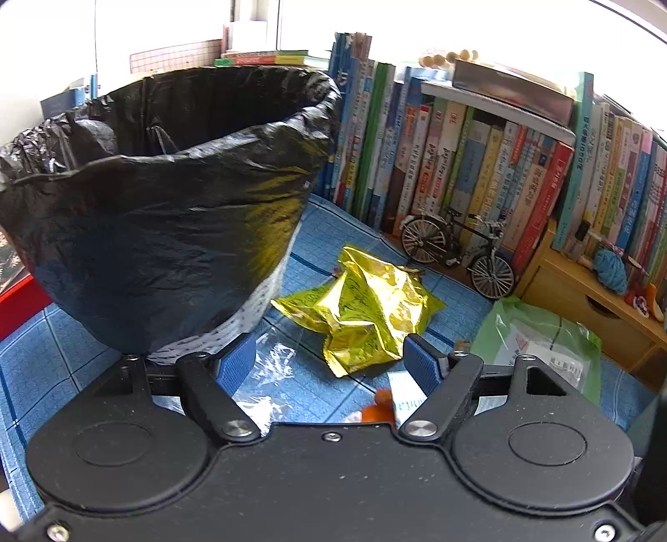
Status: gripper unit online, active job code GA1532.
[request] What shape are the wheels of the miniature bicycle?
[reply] The wheels of the miniature bicycle are circular.
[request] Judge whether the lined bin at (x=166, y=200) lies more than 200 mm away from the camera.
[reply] No
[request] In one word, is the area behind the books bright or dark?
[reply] Bright
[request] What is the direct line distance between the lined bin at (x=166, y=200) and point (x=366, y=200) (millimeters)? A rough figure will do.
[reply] 405 mm
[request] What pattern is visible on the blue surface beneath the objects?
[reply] A grid of lines
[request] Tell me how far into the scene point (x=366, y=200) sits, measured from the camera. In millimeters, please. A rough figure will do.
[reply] 486 mm
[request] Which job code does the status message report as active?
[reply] GA1532
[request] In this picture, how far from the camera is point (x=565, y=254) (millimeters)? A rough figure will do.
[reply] 340 mm
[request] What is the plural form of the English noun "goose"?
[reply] Geese
